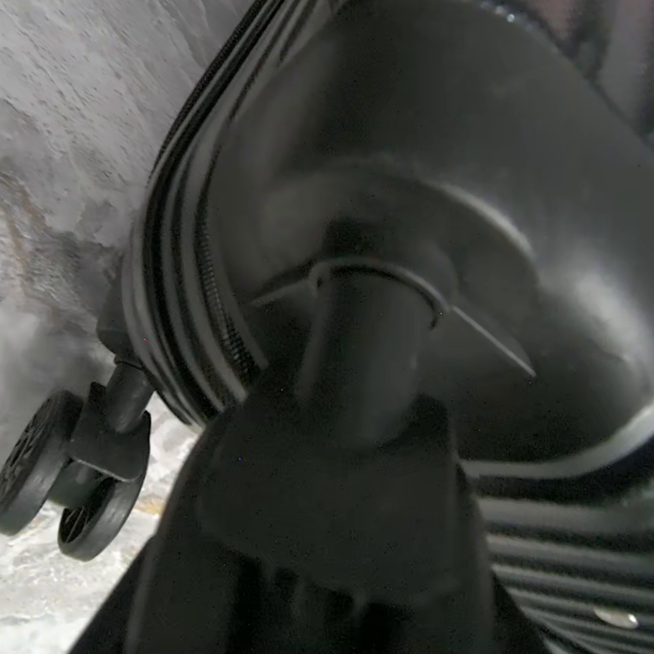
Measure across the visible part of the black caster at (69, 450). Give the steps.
Physical size ≈ 5.0 cm
Opposite edges: (25, 429), (140, 485)
Size in pixels = √((140 − 25)² + (485 − 429)²) = 128 px
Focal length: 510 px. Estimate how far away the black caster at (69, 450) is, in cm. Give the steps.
Depth = focal length × physical size ÷ size in pixels = 510 × 5.0 ÷ 128 = 19.9 cm
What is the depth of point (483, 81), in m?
0.068
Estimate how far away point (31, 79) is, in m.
0.256
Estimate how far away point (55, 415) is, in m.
0.203
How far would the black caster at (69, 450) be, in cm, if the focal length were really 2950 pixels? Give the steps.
Depth = focal length × physical size ÷ size in pixels = 2950 × 5.0 ÷ 128 = 115.2 cm
